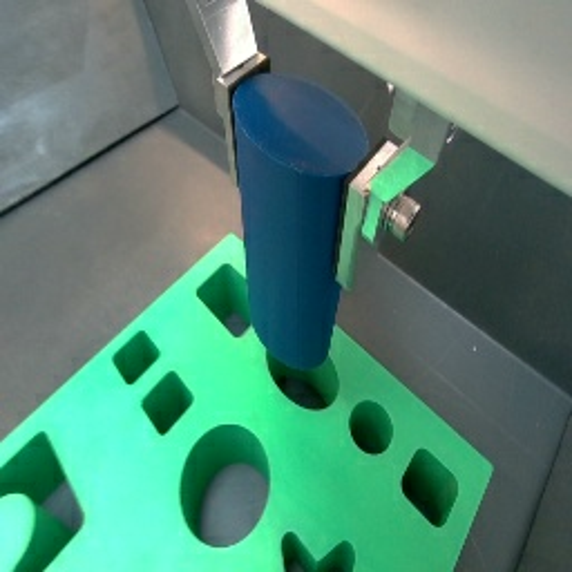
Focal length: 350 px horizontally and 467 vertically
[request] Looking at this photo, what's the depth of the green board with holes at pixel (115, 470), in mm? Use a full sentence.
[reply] From the viewpoint of this photo, the green board with holes at pixel (115, 470) is 208 millimetres away.
